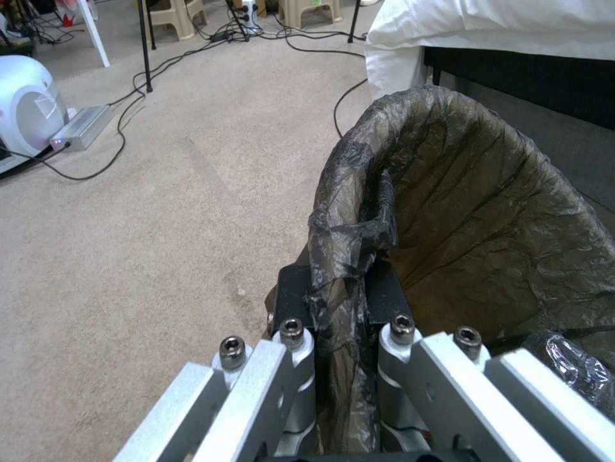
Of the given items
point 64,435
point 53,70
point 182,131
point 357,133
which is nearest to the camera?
point 357,133

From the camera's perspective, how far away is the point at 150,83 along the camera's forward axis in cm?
153.0

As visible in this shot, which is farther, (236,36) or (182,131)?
(236,36)

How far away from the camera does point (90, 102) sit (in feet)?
4.912

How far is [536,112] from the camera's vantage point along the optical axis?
0.827m

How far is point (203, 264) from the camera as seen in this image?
2.601 ft

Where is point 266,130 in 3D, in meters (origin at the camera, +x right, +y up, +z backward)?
(-0.153, 0.296, -1.185)

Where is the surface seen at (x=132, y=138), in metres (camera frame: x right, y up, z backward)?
(-0.691, 0.285, -1.232)

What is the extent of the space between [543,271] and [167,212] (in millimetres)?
933

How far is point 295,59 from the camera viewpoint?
1615 millimetres

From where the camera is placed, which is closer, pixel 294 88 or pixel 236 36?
pixel 294 88

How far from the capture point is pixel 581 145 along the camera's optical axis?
774mm

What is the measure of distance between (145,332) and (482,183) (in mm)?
696

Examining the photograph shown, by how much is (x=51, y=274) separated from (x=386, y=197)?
971 millimetres

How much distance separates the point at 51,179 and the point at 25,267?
372 millimetres

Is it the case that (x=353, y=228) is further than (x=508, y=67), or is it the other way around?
(x=508, y=67)

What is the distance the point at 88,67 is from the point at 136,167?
3.697 ft

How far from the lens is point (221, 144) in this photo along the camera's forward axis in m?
1.151

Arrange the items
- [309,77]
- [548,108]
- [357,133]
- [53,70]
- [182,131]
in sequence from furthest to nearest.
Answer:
[53,70] → [309,77] → [182,131] → [548,108] → [357,133]

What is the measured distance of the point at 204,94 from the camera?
1.452 metres

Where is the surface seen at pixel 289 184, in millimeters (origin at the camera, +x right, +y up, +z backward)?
(-54, 116, -968)

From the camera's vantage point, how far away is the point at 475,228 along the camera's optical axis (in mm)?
201

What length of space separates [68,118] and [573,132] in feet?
5.807
